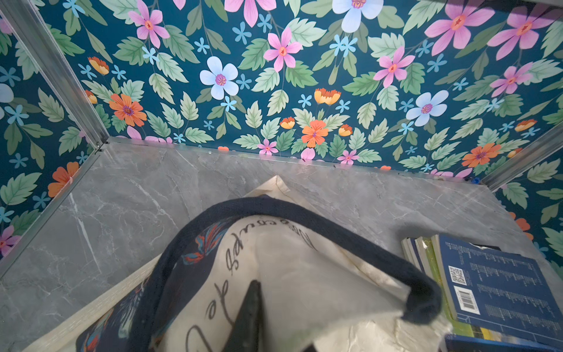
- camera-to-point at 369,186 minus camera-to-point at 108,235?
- 15.8 cm
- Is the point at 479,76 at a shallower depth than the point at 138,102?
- yep
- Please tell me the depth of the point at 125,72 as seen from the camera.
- 43.6 cm
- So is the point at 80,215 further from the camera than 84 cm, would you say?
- nope
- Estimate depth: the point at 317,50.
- 39.1 cm
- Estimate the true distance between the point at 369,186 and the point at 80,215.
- 67.2 cm
